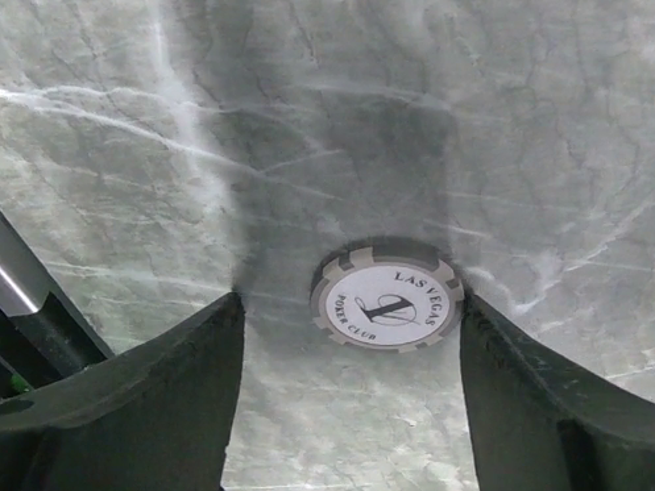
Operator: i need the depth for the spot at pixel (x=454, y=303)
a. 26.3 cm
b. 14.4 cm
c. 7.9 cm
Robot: b
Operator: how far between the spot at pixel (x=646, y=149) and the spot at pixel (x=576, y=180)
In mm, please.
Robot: 15 mm
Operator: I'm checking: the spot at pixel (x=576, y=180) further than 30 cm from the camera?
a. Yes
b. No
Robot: b
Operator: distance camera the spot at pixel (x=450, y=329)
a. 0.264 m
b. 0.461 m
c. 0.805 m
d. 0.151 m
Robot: d
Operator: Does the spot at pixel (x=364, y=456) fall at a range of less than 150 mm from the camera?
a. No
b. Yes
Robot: a
